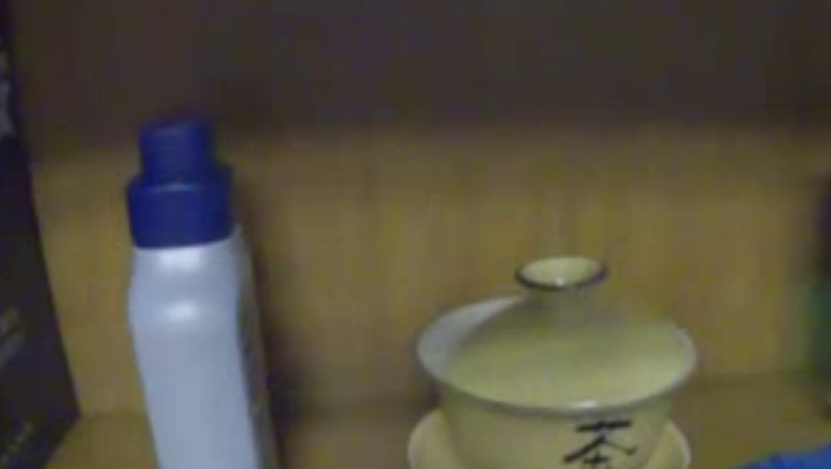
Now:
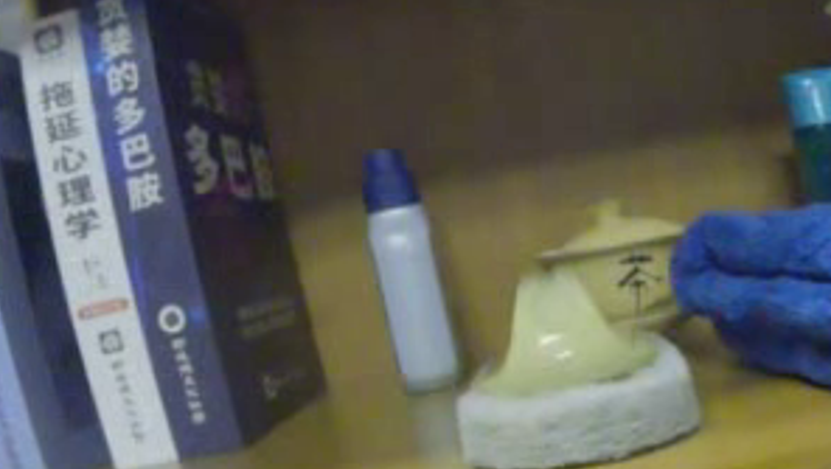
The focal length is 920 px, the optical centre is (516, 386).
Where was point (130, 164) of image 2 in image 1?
out of view
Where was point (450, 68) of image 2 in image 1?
out of view
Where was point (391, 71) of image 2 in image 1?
out of view
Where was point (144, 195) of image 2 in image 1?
out of view
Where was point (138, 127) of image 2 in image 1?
out of view
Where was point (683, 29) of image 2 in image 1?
out of view
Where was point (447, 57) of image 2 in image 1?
out of view
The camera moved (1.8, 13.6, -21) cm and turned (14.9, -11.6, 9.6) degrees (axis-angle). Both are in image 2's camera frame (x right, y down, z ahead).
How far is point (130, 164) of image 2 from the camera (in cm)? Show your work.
Match in image 1: out of view, so can't triangulate
Depth: about 38.3 cm
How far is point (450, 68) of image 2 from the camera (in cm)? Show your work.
Match in image 1: out of view, so can't triangulate
Depth: about 53.2 cm
